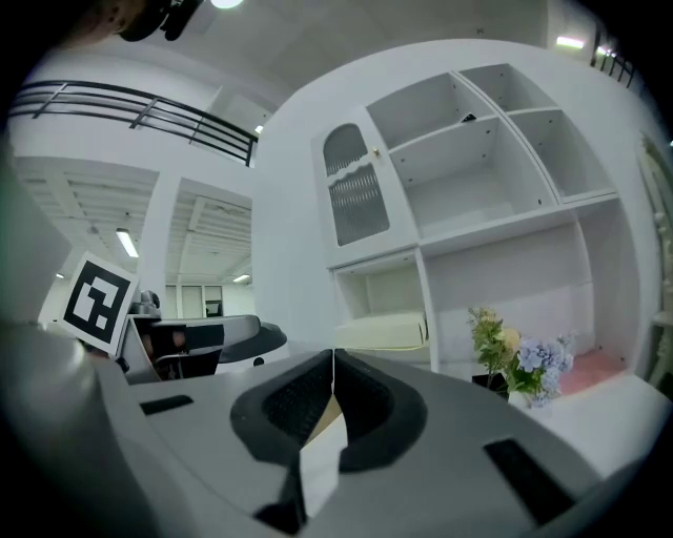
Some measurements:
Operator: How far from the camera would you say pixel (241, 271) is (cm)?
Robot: 403.7 cm
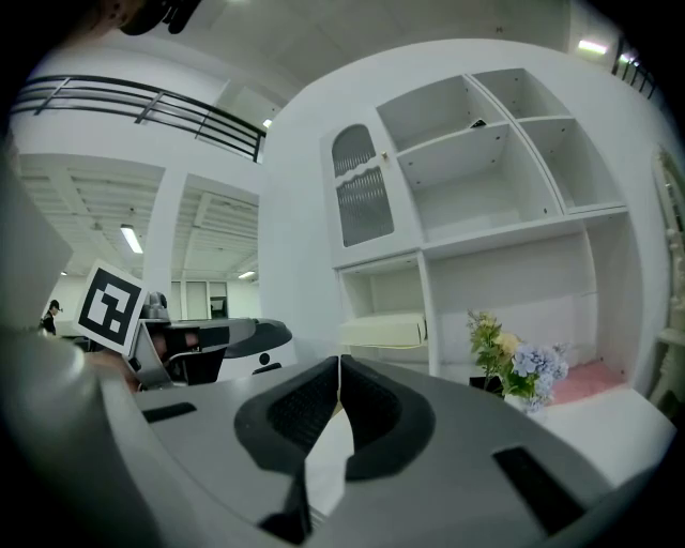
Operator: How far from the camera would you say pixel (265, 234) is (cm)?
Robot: 133.3 cm
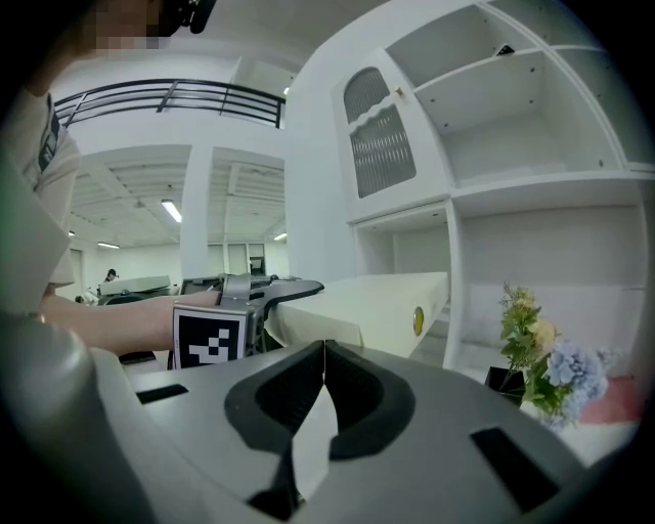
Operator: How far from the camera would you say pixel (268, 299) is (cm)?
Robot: 17.0 cm
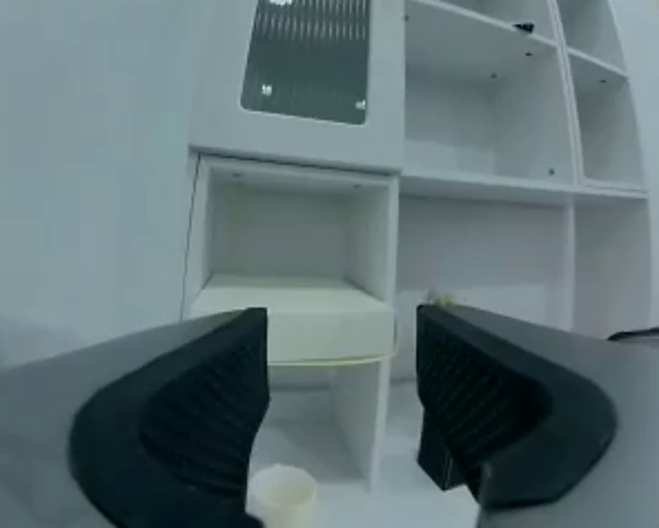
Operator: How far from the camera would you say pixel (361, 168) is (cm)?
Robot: 44.0 cm
